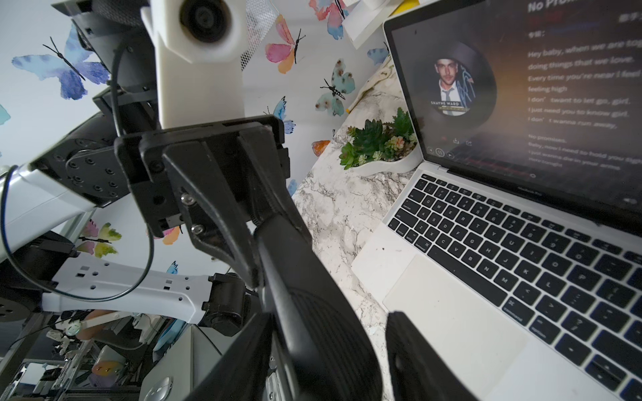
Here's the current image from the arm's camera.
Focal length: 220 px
Q1. How far from the tips of my gripper is the silver laptop?
(A) 13.8 cm
(B) 7.5 cm
(C) 25.2 cm
(D) 46.1 cm
A1. (C)

